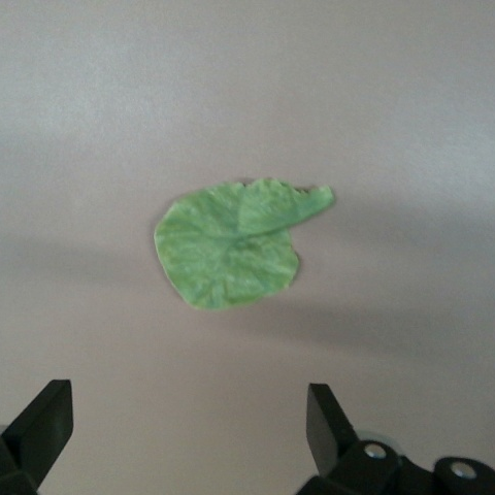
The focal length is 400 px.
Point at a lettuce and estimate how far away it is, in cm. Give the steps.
Pixel: (232, 243)
Edge pixels: (235, 182), (261, 297)
Size in pixels = √((261 − 235)² + (297 − 182)²) = 118 px
Real size ≈ 10.0 cm
Depth = focal length × real size / size in pixels = 400 × 10.0 / 118 = 33.9 cm
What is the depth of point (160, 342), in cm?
36.3
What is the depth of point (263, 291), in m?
0.343
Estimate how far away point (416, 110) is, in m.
0.302
